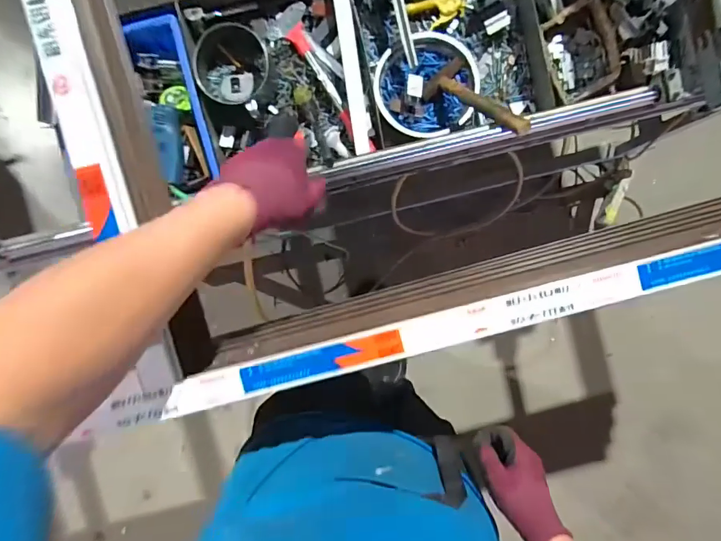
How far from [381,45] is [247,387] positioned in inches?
31.40

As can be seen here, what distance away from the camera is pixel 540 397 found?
137.9 cm

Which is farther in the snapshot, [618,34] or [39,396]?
[618,34]

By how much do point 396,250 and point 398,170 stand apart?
700 mm

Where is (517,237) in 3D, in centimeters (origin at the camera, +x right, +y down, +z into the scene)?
(49.2, -10.2, 130.4)

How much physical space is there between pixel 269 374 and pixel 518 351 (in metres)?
1.18

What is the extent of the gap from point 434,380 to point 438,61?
96.4 cm

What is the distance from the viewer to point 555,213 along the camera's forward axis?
1.42 metres

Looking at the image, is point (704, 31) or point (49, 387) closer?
point (49, 387)

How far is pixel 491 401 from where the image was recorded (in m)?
1.39

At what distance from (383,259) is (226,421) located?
75.4 cm

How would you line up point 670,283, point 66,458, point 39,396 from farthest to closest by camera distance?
point 66,458
point 670,283
point 39,396

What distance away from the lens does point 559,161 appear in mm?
1358

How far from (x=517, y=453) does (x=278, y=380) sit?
37.2cm

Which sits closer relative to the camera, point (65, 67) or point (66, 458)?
point (65, 67)

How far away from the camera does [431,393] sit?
4.622 ft

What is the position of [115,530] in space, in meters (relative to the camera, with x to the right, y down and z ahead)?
(-0.811, 0.867, 1.448)

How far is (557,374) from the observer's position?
54.02 inches

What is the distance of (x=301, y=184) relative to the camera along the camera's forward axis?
1.458 feet

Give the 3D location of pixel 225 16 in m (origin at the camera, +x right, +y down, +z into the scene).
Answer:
(-0.275, -0.523, 0.907)

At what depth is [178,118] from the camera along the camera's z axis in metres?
0.86

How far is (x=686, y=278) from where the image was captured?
0.38 m

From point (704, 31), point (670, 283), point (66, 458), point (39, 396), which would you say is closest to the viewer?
point (39, 396)
